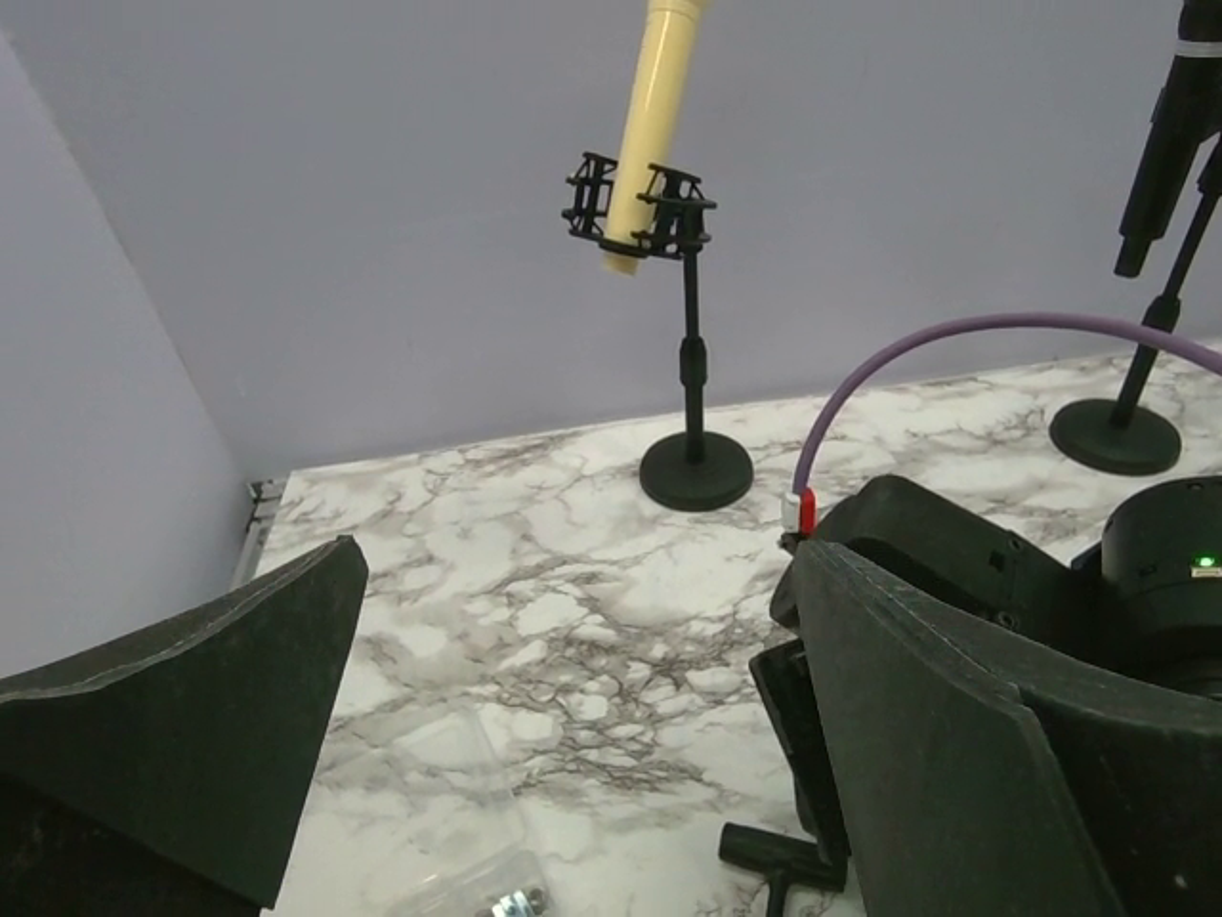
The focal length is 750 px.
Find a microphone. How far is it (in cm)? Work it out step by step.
Position in the image: (646, 123)
Edge pixels: (625, 127), (671, 138)
Span in pixels = √((671 − 625)² + (138 − 127)²) = 47 px
True span ≈ 3.2 cm
Distance = focal length × true span ÷ span in pixels = 750 × 3.2 ÷ 47 = 51.1 cm
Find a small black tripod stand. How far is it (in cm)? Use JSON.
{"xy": [694, 472], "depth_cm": 71.2}
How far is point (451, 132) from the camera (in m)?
0.629
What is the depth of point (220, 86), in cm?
58.5
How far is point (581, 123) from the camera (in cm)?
63.8
